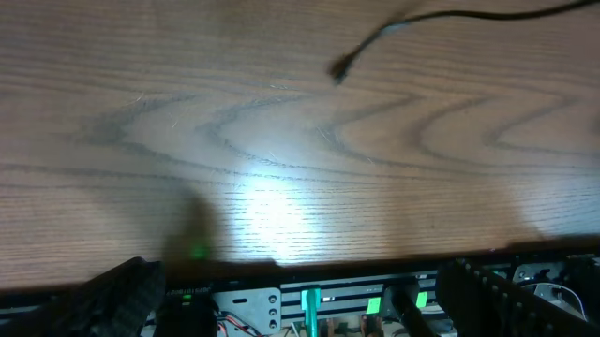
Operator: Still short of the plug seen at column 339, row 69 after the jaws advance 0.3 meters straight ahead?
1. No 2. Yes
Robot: 1
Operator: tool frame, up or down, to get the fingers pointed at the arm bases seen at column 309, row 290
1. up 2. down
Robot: 2
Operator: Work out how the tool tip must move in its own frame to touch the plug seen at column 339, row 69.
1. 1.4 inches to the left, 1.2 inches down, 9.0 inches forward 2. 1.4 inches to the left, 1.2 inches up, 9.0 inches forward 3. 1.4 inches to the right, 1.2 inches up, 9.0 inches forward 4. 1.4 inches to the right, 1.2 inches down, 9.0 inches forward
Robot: 3
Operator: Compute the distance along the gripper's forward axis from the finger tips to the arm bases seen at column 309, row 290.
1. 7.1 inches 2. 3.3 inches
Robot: 1
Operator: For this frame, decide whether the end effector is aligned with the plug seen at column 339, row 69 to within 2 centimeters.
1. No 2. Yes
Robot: 1
